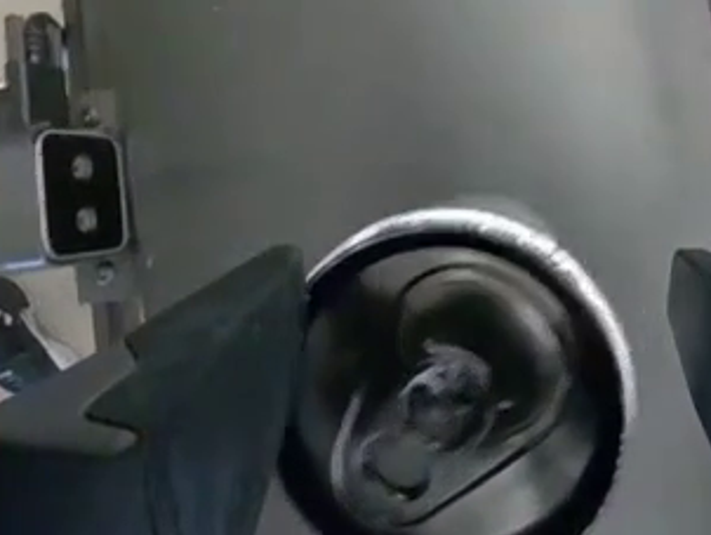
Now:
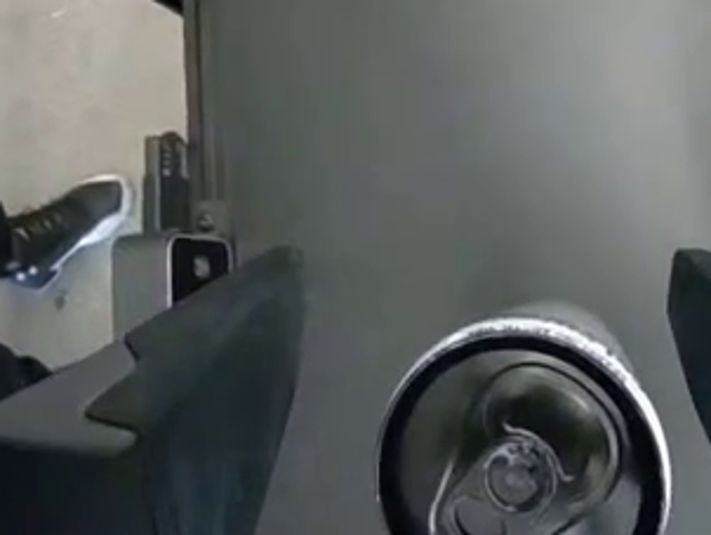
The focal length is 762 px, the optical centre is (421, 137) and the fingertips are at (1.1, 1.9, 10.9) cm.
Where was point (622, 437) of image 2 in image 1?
[574, 350]
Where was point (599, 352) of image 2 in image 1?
[542, 249]
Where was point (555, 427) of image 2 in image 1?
[490, 342]
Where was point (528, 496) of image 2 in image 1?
[457, 430]
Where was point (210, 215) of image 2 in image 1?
[95, 109]
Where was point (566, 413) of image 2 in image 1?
[503, 324]
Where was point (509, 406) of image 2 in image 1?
[432, 319]
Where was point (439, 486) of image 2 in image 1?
[344, 422]
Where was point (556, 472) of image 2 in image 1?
[492, 398]
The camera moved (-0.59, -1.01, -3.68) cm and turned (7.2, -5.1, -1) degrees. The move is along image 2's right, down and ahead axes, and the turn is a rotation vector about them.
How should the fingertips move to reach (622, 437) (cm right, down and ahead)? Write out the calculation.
Match in image 1: (574, 350)
Lens distortion: small
With the camera's turn undone = (574, 350) rotated by (-7.2, 5.1, 1) degrees = (650, 467)
Parallax in y = 467 - 437 = 30 px
Pixels from centre = 467 - 137 = 330 px
Depth = (focal length * move down - pixels from centre * move ahead) / parallax = (762 * (-1.01) - 330 * (-3.68)) / 30 = (-769.62 - (-1214.4)) / 30 = 444.78 / 30 = 14.8 cm
Right of the camera = (x - centre x) * depth / focal length = (622 - 421) * 14.8 / 762 = 3.9 cm
Down from the camera = (y - centre y) * depth / focal length = (437 - 137) * 14.8 / 762 = 5.8 cm
From the fingertips = (right, down, depth) - fingertips = (3.9, 5.8, 14.8) - (1.1, 1.9, 10.9) = (2.8, 3.9, 3.9) cm
Between the fingers? no
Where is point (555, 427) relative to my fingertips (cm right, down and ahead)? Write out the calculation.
Match in image 1: (490, 342)
Lens distortion: small
With the camera's turn undone = (490, 342) rotated by (-7.2, 5.1, 1) degrees = (559, 454)
Parallax in y = 454 - 427 = 27 px
Pixels from centre = 454 - 137 = 317 px
Depth = (focal length * move down - pixels from centre * move ahead) / parallax = (762 * (-1.01) - 317 * (-3.68)) / 27 = (-769.62 - (-1166.56)) / 27 = 396.94 / 27 = 14.7 cm
Right of the camera = (x - centre x) * depth / focal length = (555 - 421) * 14.7 / 762 = 2.6 cm
Down from the camera = (y - centre y) * depth / focal length = (427 - 137) * 14.7 / 762 = 5.6 cm
From the fingertips = (right, down, depth) - fingertips = (2.6, 5.6, 14.7) - (1.1, 1.9, 10.9) = (1.5, 3.7, 3.8) cm
Between the fingers? no
